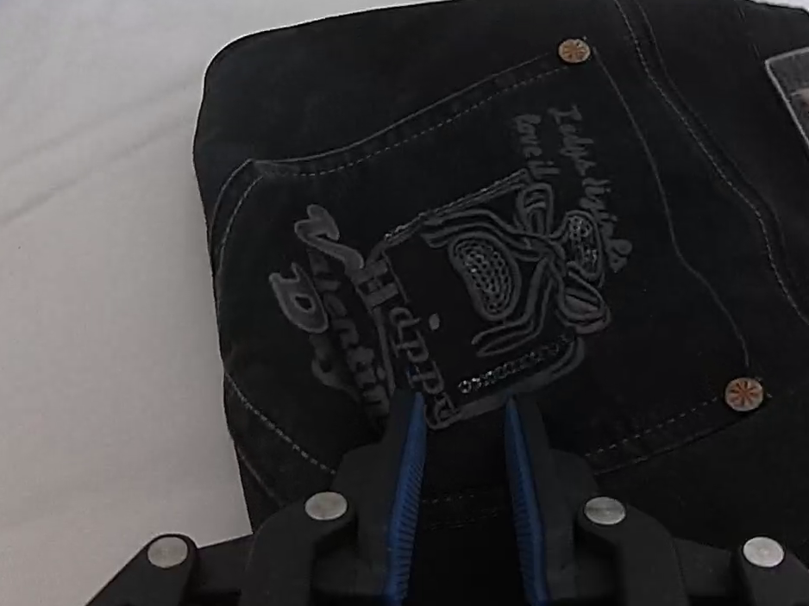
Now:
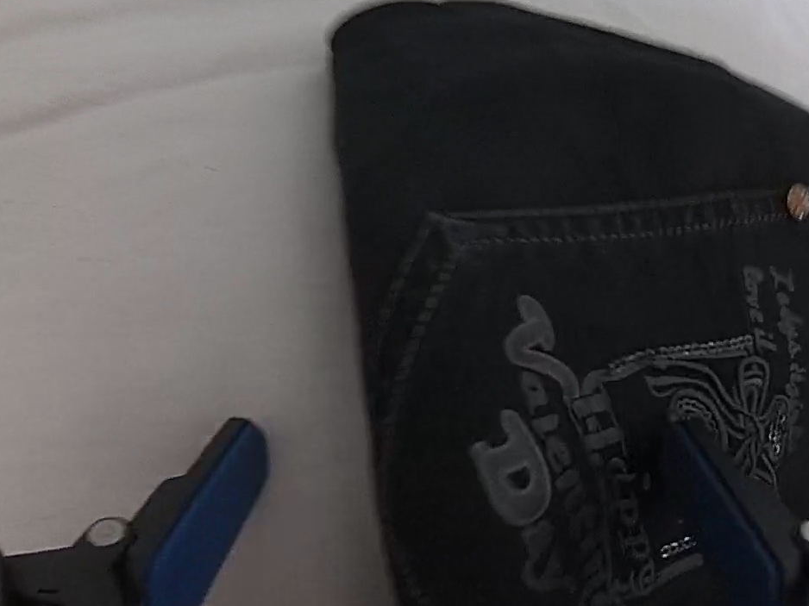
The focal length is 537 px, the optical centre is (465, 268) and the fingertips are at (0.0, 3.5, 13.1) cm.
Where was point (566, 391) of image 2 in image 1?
[348, 266]
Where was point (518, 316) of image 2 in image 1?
[305, 216]
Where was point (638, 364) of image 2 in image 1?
[414, 227]
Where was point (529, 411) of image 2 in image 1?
[314, 275]
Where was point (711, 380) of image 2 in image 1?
[489, 218]
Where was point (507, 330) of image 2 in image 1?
[294, 222]
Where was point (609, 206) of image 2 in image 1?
[383, 129]
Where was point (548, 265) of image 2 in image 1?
[332, 187]
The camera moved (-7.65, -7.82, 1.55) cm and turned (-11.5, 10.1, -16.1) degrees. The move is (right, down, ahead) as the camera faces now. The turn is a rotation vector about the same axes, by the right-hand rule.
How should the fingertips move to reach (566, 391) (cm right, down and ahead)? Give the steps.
In image 1: (348, 266)
Lens distortion: small
With the camera's turn undone = (348, 266) rotated by (11.5, -10.1, 16.1) degrees = (261, 105)
Disparity in x = 261 - 566 = -305 px
Pixels from centre = 261 - 465 = -204 px
Depth = (focal length · move right - pixels from centre · move ahead) / disparity = (537 · (-7.65) - (-204) · 1.55) / (-305) = (-4108.05 - (-316.2)) / (-305) = -3791.85 / (-305) = 12.4 cm
Right of the camera = (x - centre x) · depth / focal length = (566 - 465) · 12.4 / 537 = 2.3 cm
Down from the camera = (y - centre y) · depth / focal length = (391 - 268) · 12.4 / 537 = 2.8 cm
From the fingertips = (right, down, depth) - fingertips = (2.3, 2.8, 12.4) - (0.0, 3.5, 13.1) = (2.3, -0.7, -0.7) cm
Between the fingers? maybe
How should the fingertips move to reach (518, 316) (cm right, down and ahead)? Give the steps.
In image 1: (305, 216)
Lens distortion: small
With the camera's turn undone = (305, 216) rotated by (11.5, -10.1, 16.1) degrees = (225, 34)
Disparity in x = 225 - 518 = -293 px
Pixels from centre = 225 - 465 = -240 px
Depth = (focal length · move right - pixels from centre · move ahead) / disparity = (537 · (-7.65) - (-240) · 1.55) / (-293) = (-4108.05 - (-372)) / (-293) = -3736.05 / (-293) = 12.8 cm
Right of the camera = (x - centre x) · depth / focal length = (518 - 465) · 12.8 / 537 = 1.3 cm
Down from the camera = (y - centre y) · depth / focal length = (316 - 268) · 12.8 / 537 = 1.1 cm
From the fingertips = (right, down, depth) - fingertips = (1.3, 1.1, 12.8) - (0.0, 3.5, 13.1) = (1.3, -2.4, -0.3) cm
Between the fingers? no
